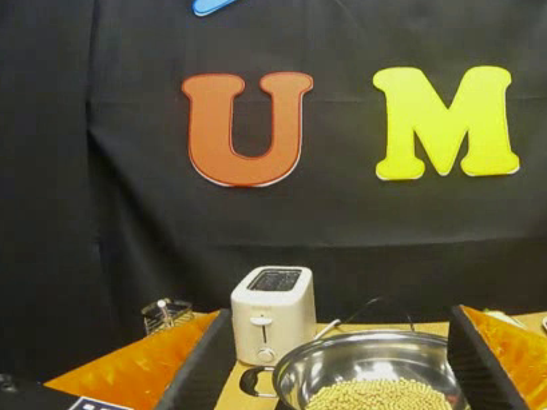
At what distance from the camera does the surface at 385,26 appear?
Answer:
92.0 centimeters
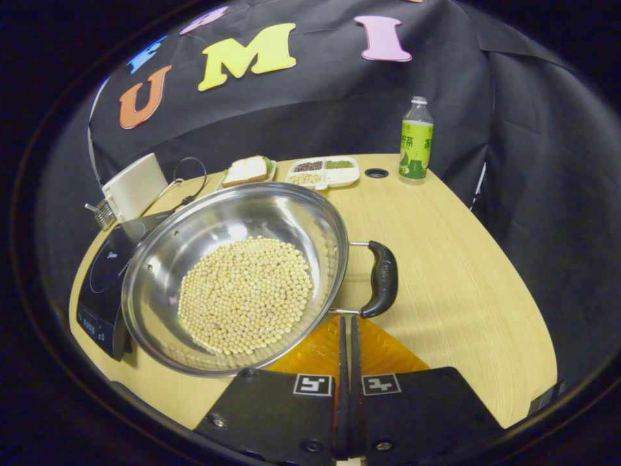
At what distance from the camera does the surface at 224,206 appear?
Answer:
29.8 centimeters
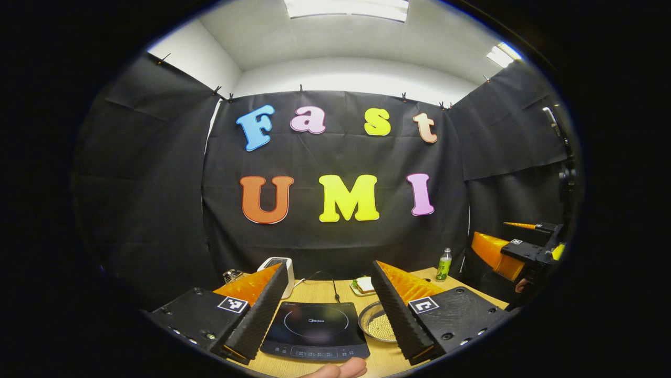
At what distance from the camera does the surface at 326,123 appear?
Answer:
102.3 centimeters
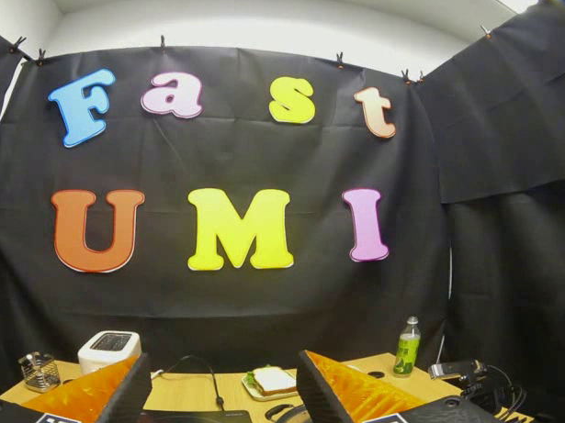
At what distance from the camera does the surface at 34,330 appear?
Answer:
59.9 centimeters
